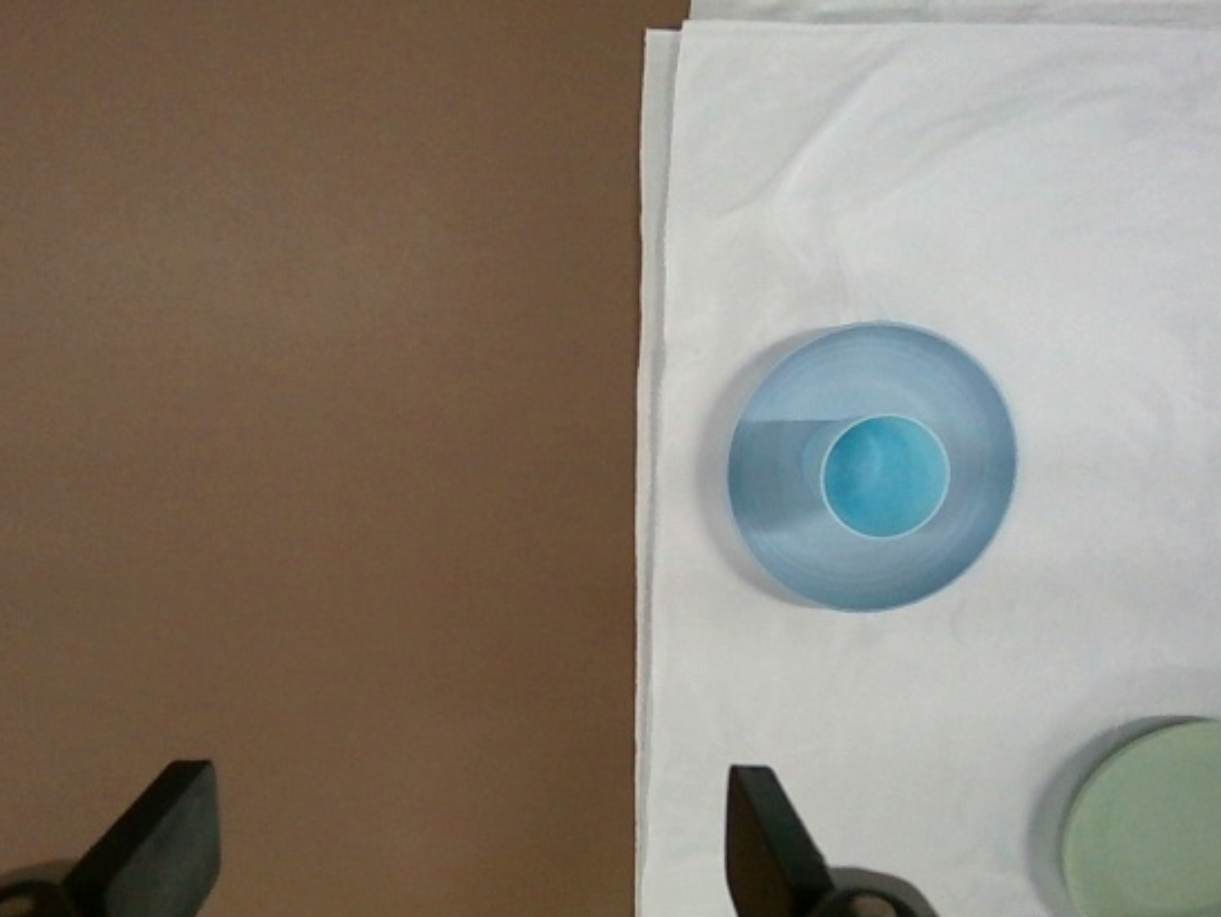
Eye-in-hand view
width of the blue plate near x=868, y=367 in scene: 7.8in
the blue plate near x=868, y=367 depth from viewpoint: 23.2in
